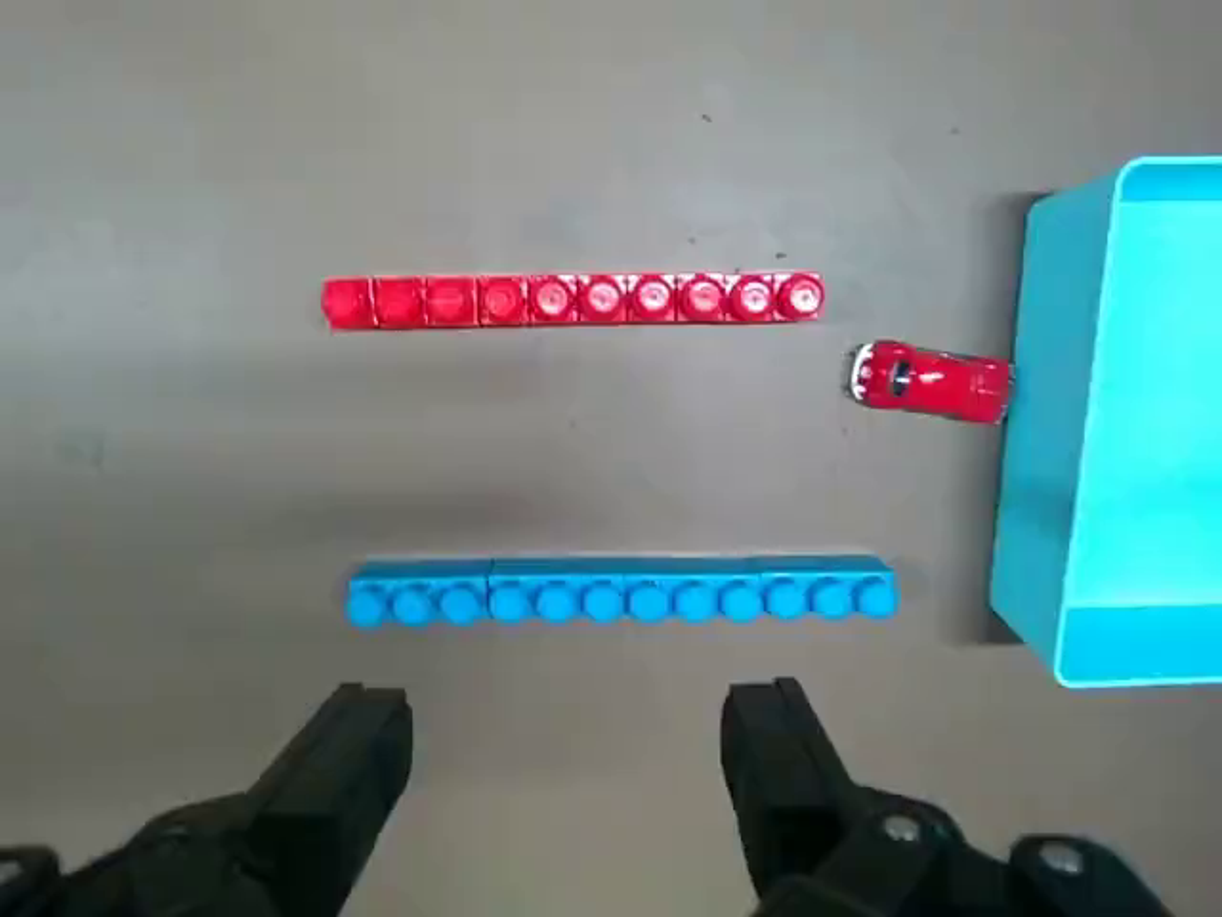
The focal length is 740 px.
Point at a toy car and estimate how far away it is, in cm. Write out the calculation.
Pixel: (892, 377)
Opposite edges: (850, 369), (1010, 393)
Size in the image = √((1010 - 850)² + (393 - 369)²) = 162 px
Actual size ≈ 10.6 cm
Depth = focal length · actual size / size in the image = 740 · 10.6 / 162 = 48.4 cm
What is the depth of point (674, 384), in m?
0.517
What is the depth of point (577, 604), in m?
0.495
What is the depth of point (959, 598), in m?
0.557
